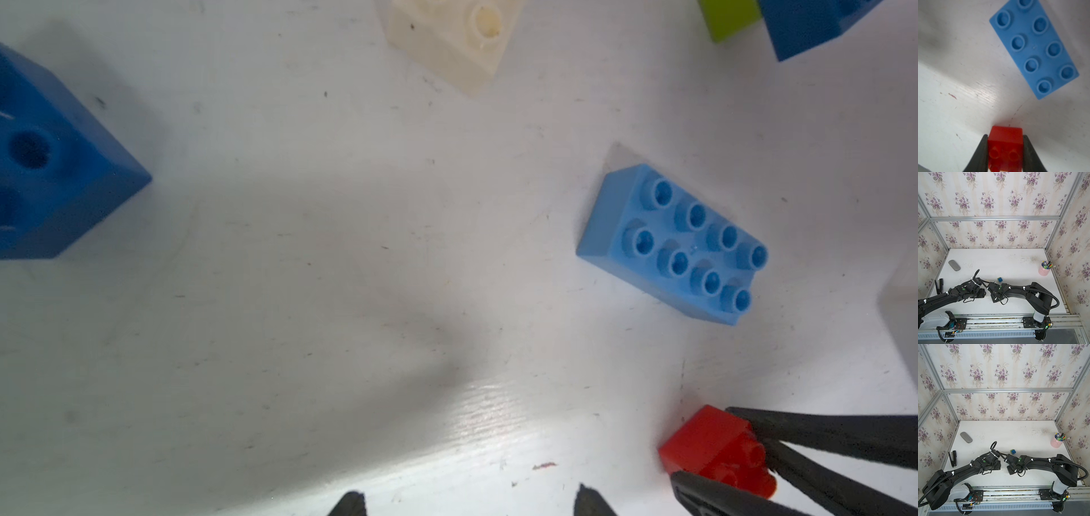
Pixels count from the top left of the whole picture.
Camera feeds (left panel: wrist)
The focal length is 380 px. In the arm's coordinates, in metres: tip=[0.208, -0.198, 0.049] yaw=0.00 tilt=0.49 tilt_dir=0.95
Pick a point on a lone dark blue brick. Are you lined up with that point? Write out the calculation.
Lone dark blue brick: pixel (24, 154)
Spot straight below the gripper: (441, 441)
Gap right in the picture ≈ -0.093 m
Gap up in the picture ≈ 0.080 m
Picture right, in the arm's axes = (cos(yaw), sin(yaw)) = (cos(0.00), sin(0.00)) = (1.000, 0.000)
Picture up, in the arm's axes = (-sin(yaw), cos(yaw)) = (0.000, 1.000)
Move = gap right × picture right + gap up × picture up = -0.093 × (1.000, 0.000) + 0.080 × (0.000, 1.000) = (-0.093, 0.080) m
Goal = tip + move = (0.208, -0.198) + (-0.093, 0.080) = (0.115, -0.118) m
Length of the move = √((-0.093)² + 0.080²) = 0.123 m
Lined up (within 0.02 m)? 0.123 ≥ 0.02, so no
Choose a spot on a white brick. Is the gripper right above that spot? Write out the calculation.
White brick: pixel (459, 19)
Spot straight below the gripper: (441, 441)
Gap right in the picture ≈ 0.002 m
Gap up in the picture ≈ 0.118 m
Picture right, in the arm's axes = (cos(yaw), sin(yaw)) = (cos(0.00), sin(0.00)) = (1.000, 0.000)
Picture up, in the arm's axes = (-sin(yaw), cos(yaw)) = (0.000, 1.000)
Move = gap right × picture right + gap up × picture up = 0.002 × (1.000, 0.000) + 0.118 × (0.000, 1.000) = (0.002, 0.118) m
Goal = tip + move = (0.208, -0.198) + (0.002, 0.118) = (0.210, -0.080) m
Length of the move = √(0.002² + 0.118²) = 0.118 m
Lined up (within 0.02 m)? 0.118 ≥ 0.02, so no
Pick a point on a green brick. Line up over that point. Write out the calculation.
Green brick: pixel (719, 1)
Spot straight below the gripper: (441, 441)
Gap right in the picture ≈ 0.103 m
Gap up in the picture ≈ 0.146 m
Picture right, in the arm's axes = (cos(yaw), sin(yaw)) = (cos(0.00), sin(0.00)) = (1.000, 0.000)
Picture up, in the arm's axes = (-sin(yaw), cos(yaw)) = (0.000, 1.000)
Move = gap right × picture right + gap up × picture up = 0.103 × (1.000, 0.000) + 0.146 × (0.000, 1.000) = (0.103, 0.146) m
Goal = tip + move = (0.208, -0.198) + (0.103, 0.146) = (0.311, -0.052) m
Length of the move = √(0.103² + 0.146²) = 0.179 m
Lined up before moving (within 0.02 m)? 0.179 ≥ 0.02, so no
